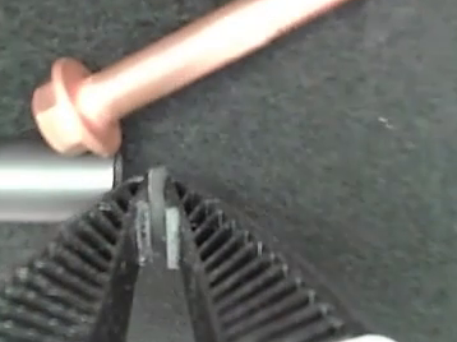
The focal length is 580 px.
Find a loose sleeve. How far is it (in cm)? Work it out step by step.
Location: (27, 185)
Edges: (29, 143), (29, 222)
Apparent size = 222 - 143 = 79 px
Actual size ≈ 1.8 cm
Depth = focal length * actual size / apparent size = 580 * 1.8 / 79 = 13.2 cm
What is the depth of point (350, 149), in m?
0.131
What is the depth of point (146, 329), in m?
0.163
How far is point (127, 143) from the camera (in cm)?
13.0
